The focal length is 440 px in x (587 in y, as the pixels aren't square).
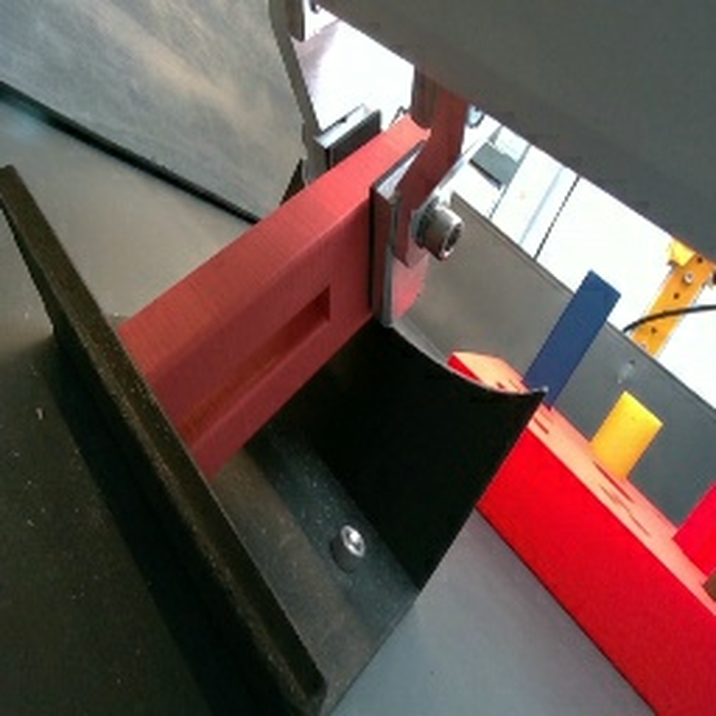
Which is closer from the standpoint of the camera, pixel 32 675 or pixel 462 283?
pixel 32 675

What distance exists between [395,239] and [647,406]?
494 mm

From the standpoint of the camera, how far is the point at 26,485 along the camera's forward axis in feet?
0.323

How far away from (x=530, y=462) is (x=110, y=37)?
346 millimetres

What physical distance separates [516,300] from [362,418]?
0.452m

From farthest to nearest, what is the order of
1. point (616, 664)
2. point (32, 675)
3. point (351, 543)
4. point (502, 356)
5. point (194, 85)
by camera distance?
point (502, 356) > point (194, 85) > point (616, 664) > point (351, 543) > point (32, 675)

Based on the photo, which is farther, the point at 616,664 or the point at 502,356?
the point at 502,356

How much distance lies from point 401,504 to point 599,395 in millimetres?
447

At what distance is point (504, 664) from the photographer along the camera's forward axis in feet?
0.559

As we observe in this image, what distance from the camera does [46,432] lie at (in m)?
0.112

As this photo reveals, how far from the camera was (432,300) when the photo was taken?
1.960 ft

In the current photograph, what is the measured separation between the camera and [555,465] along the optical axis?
250mm

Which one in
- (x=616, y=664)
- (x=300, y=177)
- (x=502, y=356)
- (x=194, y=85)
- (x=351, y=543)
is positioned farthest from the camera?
(x=502, y=356)

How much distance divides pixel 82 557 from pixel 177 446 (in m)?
0.041

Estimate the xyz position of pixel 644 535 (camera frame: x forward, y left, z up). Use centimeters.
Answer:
(24.8, -16.9, -7.7)

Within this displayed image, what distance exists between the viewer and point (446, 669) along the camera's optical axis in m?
0.146

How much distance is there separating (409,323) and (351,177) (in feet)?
1.532

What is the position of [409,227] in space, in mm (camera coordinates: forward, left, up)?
(122, -17, 27)

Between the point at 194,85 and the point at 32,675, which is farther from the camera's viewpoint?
the point at 194,85

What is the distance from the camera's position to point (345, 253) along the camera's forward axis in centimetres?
12.3

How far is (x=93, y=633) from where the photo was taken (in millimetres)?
86

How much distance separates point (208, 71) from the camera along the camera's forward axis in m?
0.379

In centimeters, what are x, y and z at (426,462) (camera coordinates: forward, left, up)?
(15.4, -2.7, -2.8)
